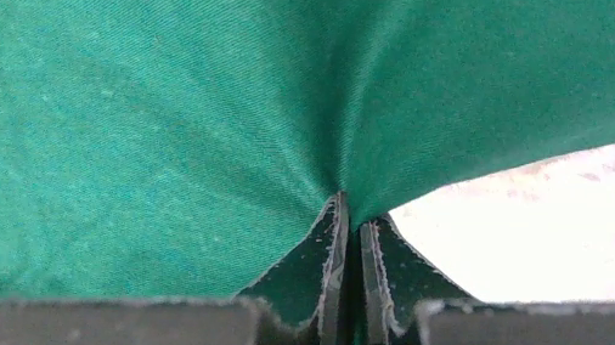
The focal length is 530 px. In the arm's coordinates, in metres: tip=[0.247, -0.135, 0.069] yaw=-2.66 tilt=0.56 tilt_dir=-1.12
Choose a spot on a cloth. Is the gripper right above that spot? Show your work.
Cloth: at (186, 40)
Where the gripper would land: (354, 169)
Offset right in the image ~ -0.057 m
Offset up in the image ~ 0.042 m
Image right, in the arm's axes = (cos(yaw), sin(yaw)) = (cos(-2.66), sin(-2.66)) = (-0.886, -0.463)
Image up, in the arm's axes = (-sin(yaw), cos(yaw)) = (0.463, -0.886)
Move = offset right * image right + offset up * image up = -0.057 * (-0.886, -0.463) + 0.042 * (0.463, -0.886) = (0.070, -0.011) m
New position = tip + move = (0.247, -0.135) + (0.070, -0.011) = (0.317, -0.146) m
Length of the move = sqrt(0.070**2 + (-0.011)**2) = 0.071 m
Lined up (within 0.02 m)? 0.071 >= 0.02, so no
